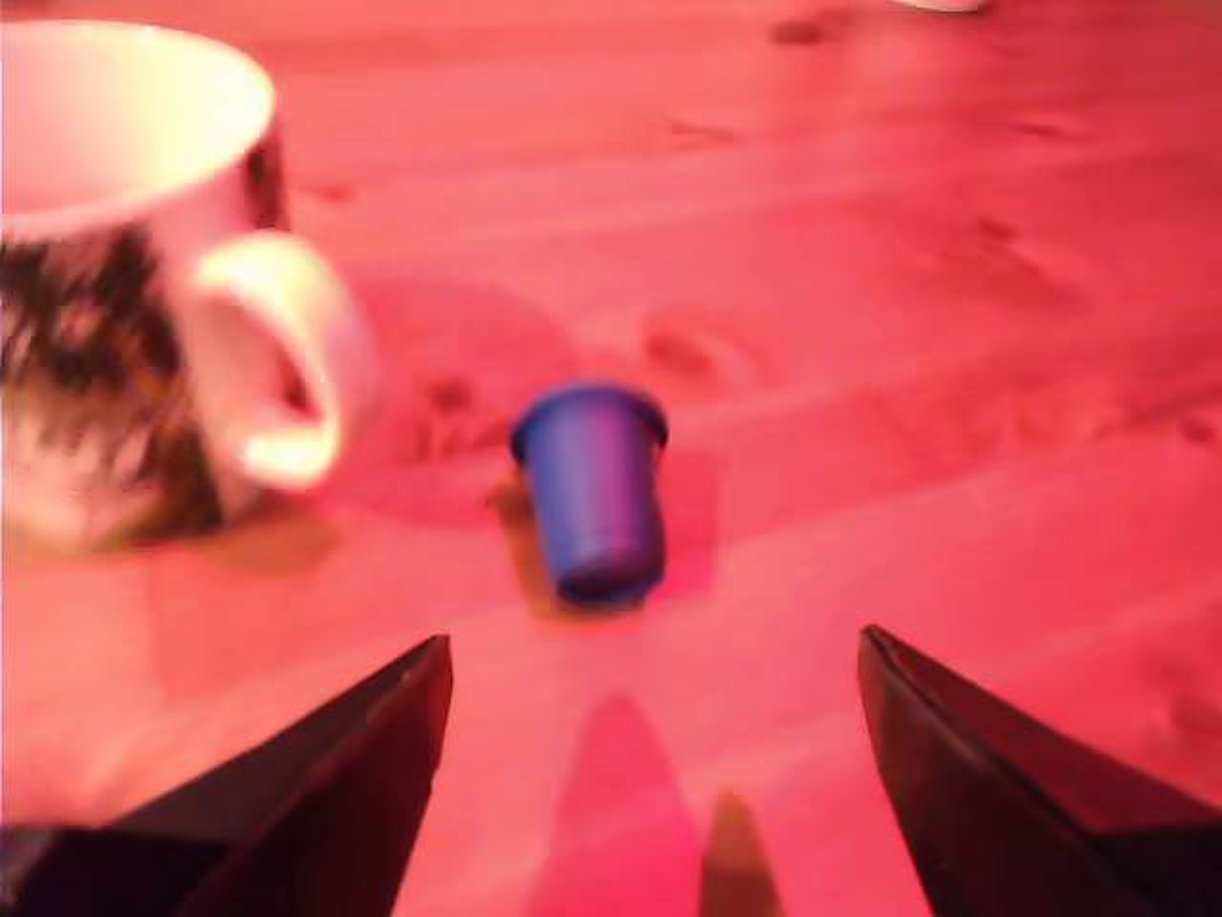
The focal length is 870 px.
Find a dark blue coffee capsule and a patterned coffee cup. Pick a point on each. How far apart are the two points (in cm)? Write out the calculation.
Dark blue coffee capsule: pixel (594, 488), depth ≈ 17.5 cm
Patterned coffee cup: pixel (136, 285), depth ≈ 14.4 cm
Gap in the image plane ≈ 8.3 cm
Depth gap = 17.5 - 14.4 = 3.1 cm
Straight-line distance = sqrt(gap in the image plane^2 + depth gap^2) = sqrt(8.3^2 + 3.1^2) = 8.9 cm
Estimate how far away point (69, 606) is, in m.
0.174
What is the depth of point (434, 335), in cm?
24.7
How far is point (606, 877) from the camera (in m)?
0.147
